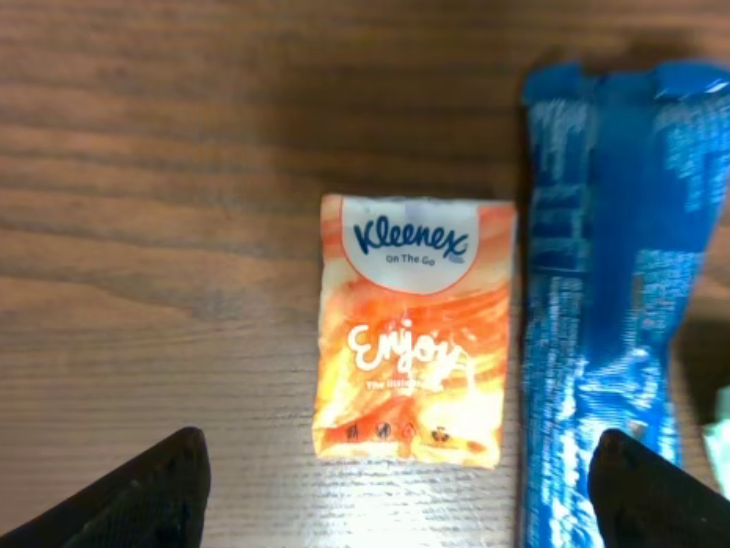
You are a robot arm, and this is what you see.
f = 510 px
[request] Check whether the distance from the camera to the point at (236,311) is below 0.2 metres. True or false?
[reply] true
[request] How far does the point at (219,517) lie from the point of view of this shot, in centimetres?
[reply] 17.3 centimetres
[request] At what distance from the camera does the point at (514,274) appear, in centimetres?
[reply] 15.1 centimetres
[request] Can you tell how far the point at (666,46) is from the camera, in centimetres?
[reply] 15.3 centimetres
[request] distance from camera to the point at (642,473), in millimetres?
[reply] 74 millimetres
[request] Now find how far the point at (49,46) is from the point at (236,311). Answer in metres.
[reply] 0.098 metres
